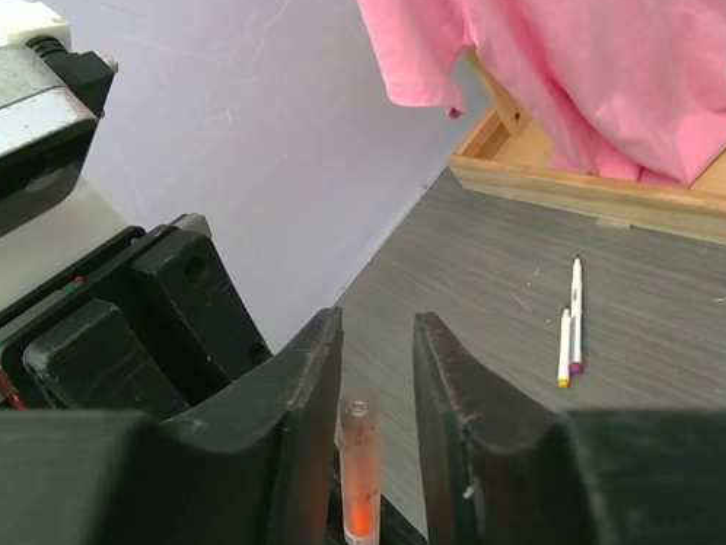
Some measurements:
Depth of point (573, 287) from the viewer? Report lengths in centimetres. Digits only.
56.2
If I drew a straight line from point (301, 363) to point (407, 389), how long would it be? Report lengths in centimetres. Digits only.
52.6
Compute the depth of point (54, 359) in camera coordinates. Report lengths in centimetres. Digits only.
13.4
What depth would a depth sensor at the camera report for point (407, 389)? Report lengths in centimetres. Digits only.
61.7
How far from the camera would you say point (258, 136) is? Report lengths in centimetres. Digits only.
71.6
